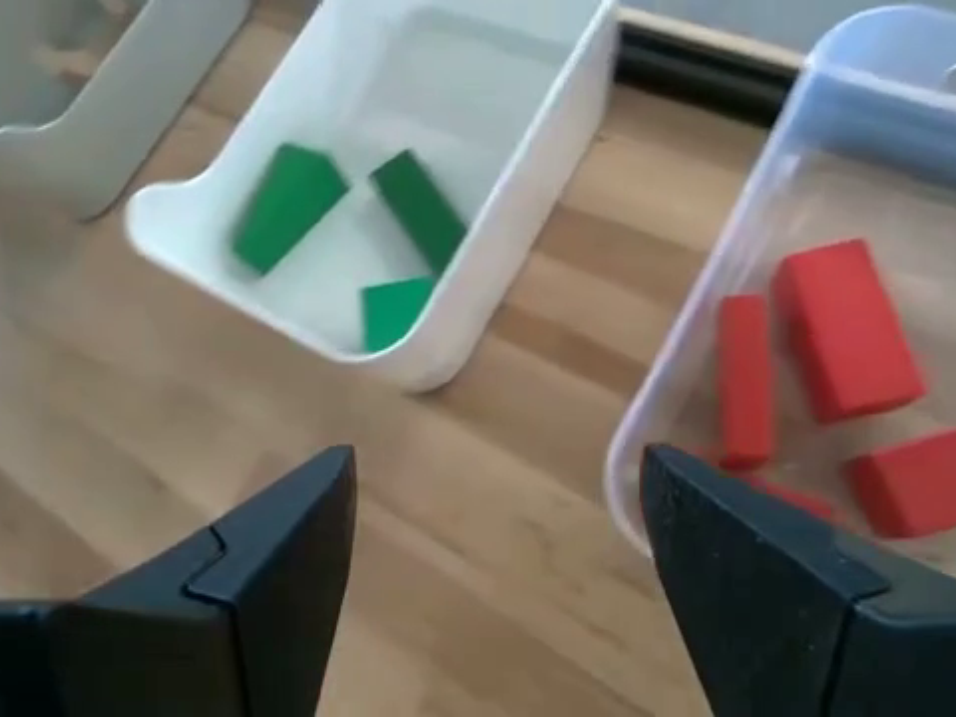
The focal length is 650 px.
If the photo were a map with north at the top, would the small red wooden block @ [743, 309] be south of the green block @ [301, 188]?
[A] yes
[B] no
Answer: A
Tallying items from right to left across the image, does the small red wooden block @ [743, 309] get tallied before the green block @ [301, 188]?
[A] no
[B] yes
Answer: B
